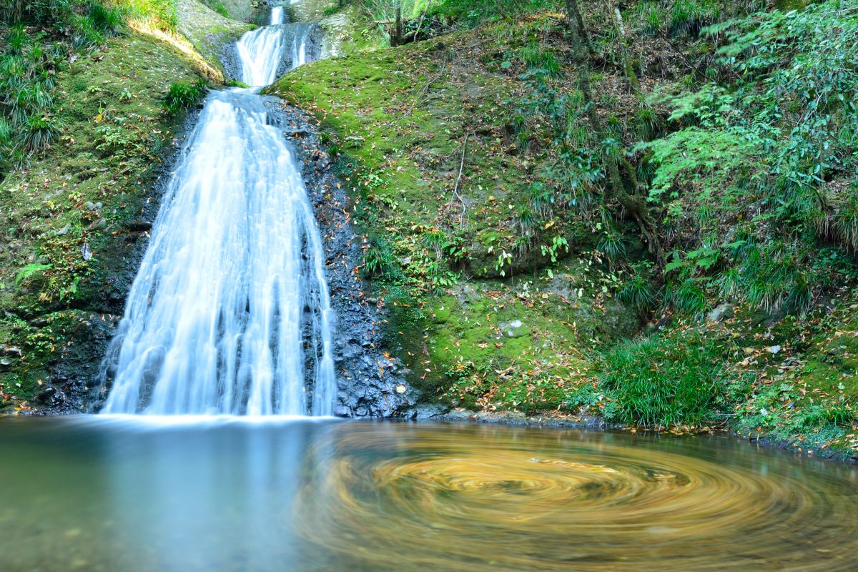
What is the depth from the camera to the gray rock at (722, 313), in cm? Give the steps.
Opposite edges: (707, 316), (733, 308)
True size parallel to the image plane ~ 38.2 cm
Size in the image = sqrt((733 - 707)**2 + (316 - 308)**2) = 27 px
Focal length ~ 530 px
Depth = focal length * true size / size in the image = 530 * 38.2 / 27 = 749.9 cm
